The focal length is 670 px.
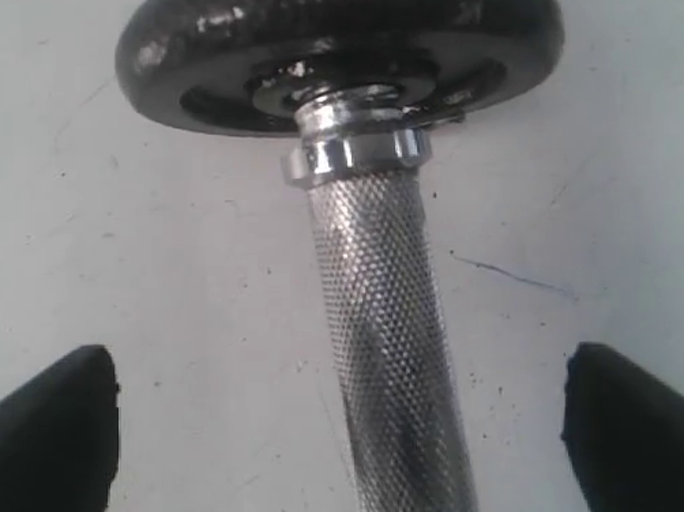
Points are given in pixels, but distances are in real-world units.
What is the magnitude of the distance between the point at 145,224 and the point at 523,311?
0.386ft

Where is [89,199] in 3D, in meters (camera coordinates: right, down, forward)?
(-0.071, -0.016, 0.188)

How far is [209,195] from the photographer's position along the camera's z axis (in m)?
0.197

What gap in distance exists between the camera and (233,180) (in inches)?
7.82

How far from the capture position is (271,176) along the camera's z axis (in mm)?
202

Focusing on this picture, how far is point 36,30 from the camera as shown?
18.7 cm

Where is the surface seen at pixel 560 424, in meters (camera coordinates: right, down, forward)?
(0.067, 0.051, 0.212)

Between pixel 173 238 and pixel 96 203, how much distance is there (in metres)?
0.023

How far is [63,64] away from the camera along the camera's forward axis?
0.618ft

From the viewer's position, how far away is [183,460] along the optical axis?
0.630 ft

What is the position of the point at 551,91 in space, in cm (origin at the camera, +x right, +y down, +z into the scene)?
(6.9, -5.4, 22.0)

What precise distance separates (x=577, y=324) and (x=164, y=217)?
0.132 m

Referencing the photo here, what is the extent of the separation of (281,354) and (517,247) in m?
0.081

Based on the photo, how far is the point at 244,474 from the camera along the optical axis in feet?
0.642

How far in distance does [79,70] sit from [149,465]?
0.113 meters

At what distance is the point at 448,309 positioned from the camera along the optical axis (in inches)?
8.11

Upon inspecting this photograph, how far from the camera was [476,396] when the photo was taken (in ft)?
0.678
